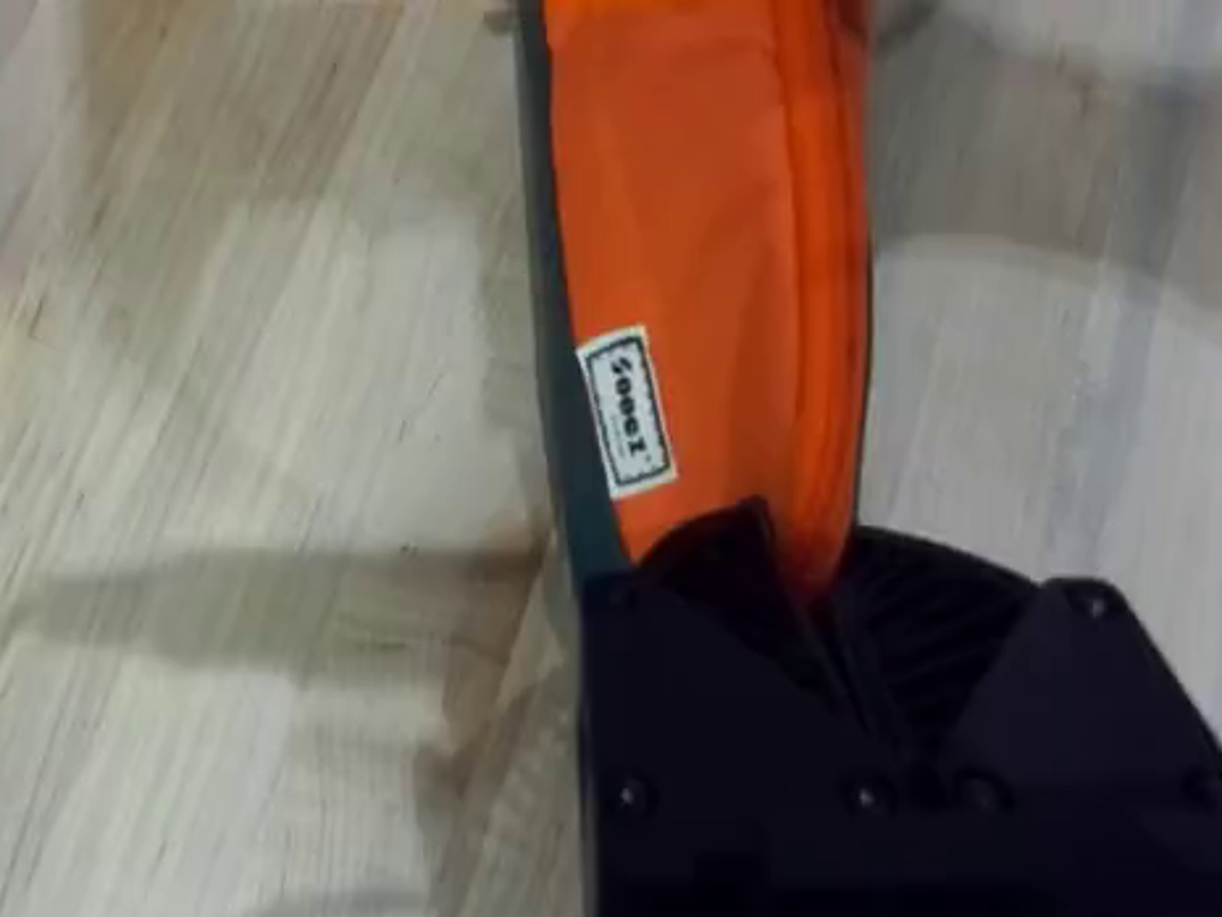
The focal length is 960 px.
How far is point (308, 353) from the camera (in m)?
0.261
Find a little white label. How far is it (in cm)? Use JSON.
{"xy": [624, 384], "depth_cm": 21.6}
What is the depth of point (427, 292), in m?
0.269
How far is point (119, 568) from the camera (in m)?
0.244
